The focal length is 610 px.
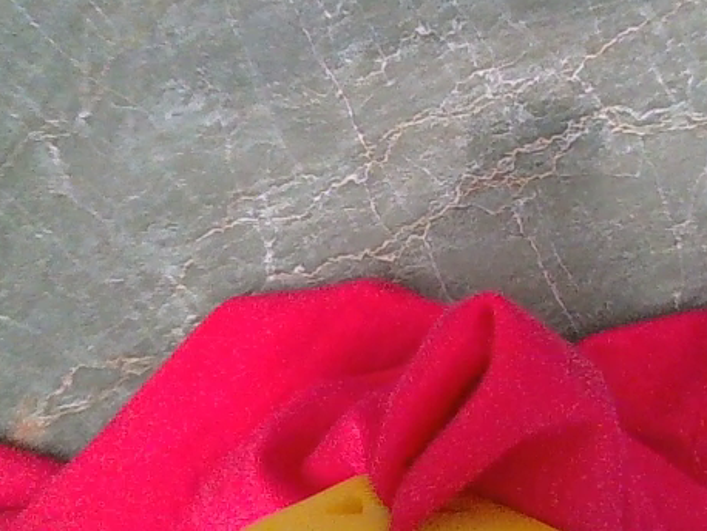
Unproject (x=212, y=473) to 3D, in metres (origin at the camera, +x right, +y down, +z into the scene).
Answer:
(-0.033, 0.049, 0.142)

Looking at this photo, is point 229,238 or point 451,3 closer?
point 451,3

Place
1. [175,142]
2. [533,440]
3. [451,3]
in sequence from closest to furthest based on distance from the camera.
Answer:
[533,440] < [451,3] < [175,142]

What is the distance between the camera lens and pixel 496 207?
132mm

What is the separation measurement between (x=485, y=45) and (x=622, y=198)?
0.044 meters

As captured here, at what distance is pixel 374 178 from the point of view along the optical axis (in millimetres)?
139

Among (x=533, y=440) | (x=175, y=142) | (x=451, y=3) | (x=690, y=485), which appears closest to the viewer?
(x=533, y=440)

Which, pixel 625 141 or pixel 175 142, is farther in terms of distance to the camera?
pixel 175 142

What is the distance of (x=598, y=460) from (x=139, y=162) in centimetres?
12.6

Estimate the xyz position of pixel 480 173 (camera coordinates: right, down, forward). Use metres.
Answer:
(0.028, -0.020, 0.132)

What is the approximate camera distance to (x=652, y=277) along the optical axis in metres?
0.126

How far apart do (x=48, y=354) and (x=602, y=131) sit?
15.5 cm

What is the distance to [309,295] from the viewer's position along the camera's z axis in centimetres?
14.3

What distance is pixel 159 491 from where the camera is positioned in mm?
151

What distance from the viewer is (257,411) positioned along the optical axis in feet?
0.474

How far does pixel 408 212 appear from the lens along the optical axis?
138 millimetres

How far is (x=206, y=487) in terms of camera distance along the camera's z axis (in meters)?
0.140

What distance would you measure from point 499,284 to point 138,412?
9.6 centimetres

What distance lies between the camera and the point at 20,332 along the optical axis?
17.4 centimetres

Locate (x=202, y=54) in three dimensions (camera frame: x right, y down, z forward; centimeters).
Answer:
(-3.5, -4.9, 14.5)

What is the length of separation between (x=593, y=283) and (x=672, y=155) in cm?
3.1

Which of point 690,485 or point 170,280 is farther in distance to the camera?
point 170,280

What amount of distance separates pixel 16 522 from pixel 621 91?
185mm
